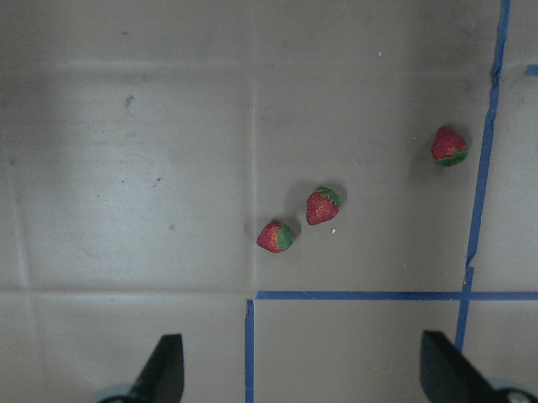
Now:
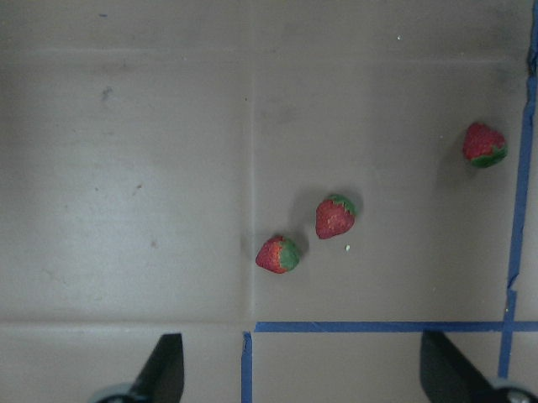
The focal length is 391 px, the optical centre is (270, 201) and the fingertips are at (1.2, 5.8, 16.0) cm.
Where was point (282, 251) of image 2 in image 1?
[278, 234]
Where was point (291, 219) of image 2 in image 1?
[286, 207]
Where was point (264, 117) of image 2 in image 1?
[263, 121]
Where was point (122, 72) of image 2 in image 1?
[142, 82]
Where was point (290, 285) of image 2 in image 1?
[285, 261]
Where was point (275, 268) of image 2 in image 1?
[272, 248]
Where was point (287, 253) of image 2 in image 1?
[282, 236]
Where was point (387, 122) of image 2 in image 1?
[368, 125]
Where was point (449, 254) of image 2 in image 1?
[418, 237]
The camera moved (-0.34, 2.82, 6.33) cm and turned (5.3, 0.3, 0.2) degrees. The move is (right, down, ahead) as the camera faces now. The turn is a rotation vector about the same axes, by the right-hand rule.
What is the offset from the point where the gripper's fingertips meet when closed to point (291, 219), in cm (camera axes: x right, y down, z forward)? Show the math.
In image 1: (286, 207)
Lens distortion: small
Corrected for the turn = (286, 207) rotated by (-5.3, -0.3, -0.2) degrees = (284, 243)
Parallax in y = 243 − 219 = 24 px
Pixels from centre = 243 − 201 = 42 px
Depth = (focal length × move down − pixels from centre × move ahead) / parallax = (391 × 2.82 − 42 × 6.33) / 24 = (1102.62 − 265.86) / 24 = 836.76 / 24 = 34.9 cm
Right of the camera = (x − centre x) × depth / focal length = (291 − 270) × 34.9 / 391 = 1.9 cm
Down from the camera = (y − centre y) × depth / focal length = (219 − 201) × 34.9 / 391 = 1.6 cm
From the fingertips = (right, down, depth) − fingertips = (1.9, 1.6, 34.9) − (1.2, 5.8, 16.0) = (0.7, -4.2, 18.9) cm
Between the fingers? no
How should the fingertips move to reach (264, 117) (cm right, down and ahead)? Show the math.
In image 1: (263, 121)
Lens distortion: small
Corrected for the turn = (263, 121) rotated by (-5.3, -0.3, -0.2) degrees = (261, 158)
Parallax in y = 158 − 117 = 41 px
Pixels from centre = 158 − 201 = -43 px
Depth = (focal length × move down − pixels from centre × move ahead) / parallax = (391 × 2.82 − (-43) × 6.33) / 41 = (1102.62 − (-272.19)) / 41 = 1374.81 / 41 = 33.5 cm
Right of the camera = (x − centre x) × depth / focal length = (264 − 270) × 33.5 / 391 = -0.5 cm
Down from the camera = (y − centre y) × depth / focal length = (117 − 201) × 33.5 / 391 = -7.2 cm
From the fingertips = (right, down, depth) − fingertips = (-0.5, -7.2, 33.5) − (1.2, 5.8, 16.0) = (-1.7, -13.0, 17.5) cm
Between the fingers? no
